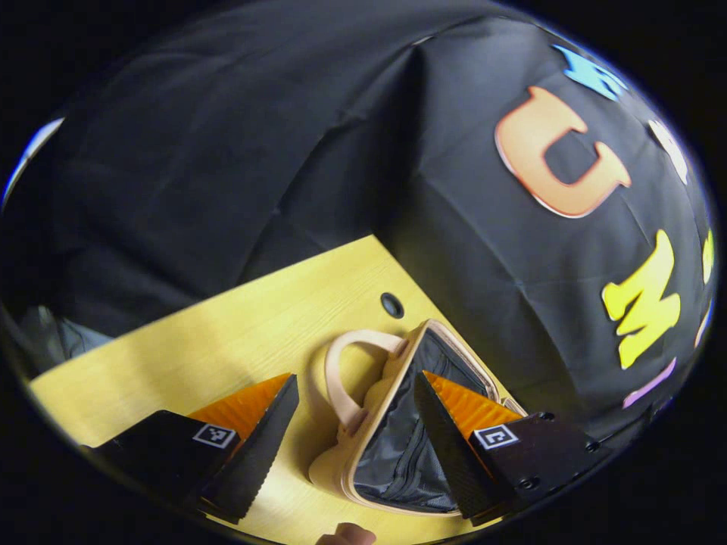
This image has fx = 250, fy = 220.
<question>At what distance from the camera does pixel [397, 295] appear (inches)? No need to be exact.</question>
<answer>15 inches</answer>
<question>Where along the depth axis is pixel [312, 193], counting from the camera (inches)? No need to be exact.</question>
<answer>18 inches</answer>
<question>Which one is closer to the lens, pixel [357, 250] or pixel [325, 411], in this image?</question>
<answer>pixel [325, 411]</answer>
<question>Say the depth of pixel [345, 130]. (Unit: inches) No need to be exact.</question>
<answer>15 inches</answer>
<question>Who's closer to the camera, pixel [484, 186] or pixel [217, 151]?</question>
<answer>pixel [217, 151]</answer>
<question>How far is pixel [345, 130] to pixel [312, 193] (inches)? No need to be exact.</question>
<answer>6 inches</answer>
